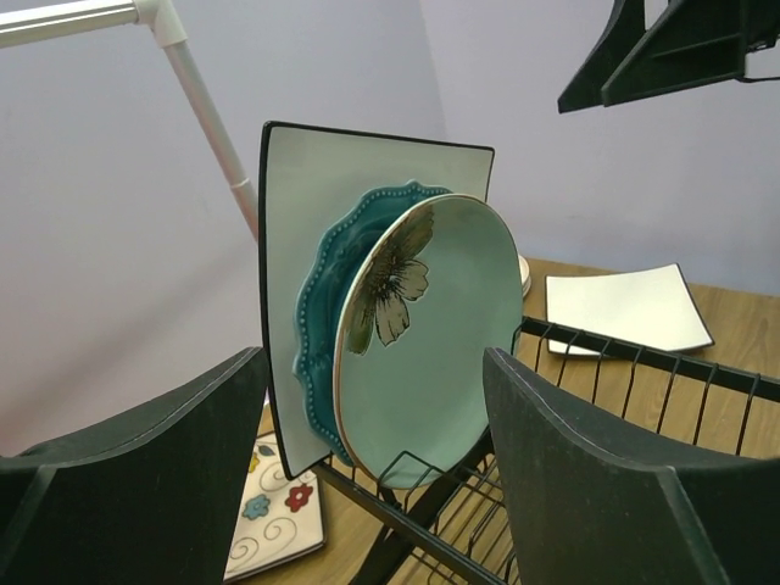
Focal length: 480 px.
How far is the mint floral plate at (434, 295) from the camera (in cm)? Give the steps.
True size: about 18.7 cm
Edges: (378, 480), (468, 196)
Size in pixels = sqrt((468 - 378)^2 + (480 - 196)^2) = 298 px
Distance from the camera = focal length * true size / size in pixels = 480 * 18.7 / 298 = 30.1 cm
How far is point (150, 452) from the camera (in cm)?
8.0
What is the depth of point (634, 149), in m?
0.780
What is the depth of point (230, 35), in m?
0.638
